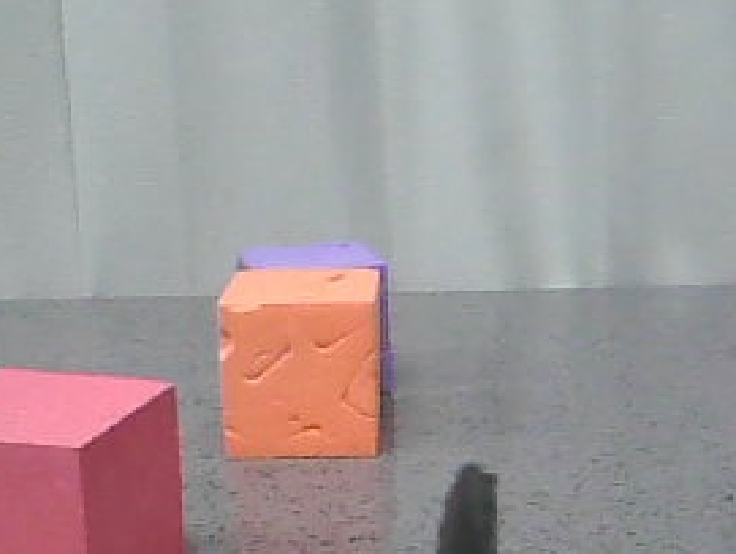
I'm checking: the spot at <452, 74> further than 40 inches from the camera?
Answer: No
Tell me how far into the scene the spot at <598, 552> sits, measured from the camera.
Answer: Depth: 16.4 inches.
i need the depth for the spot at <289, 232>
Answer: It's about 31.4 inches away.
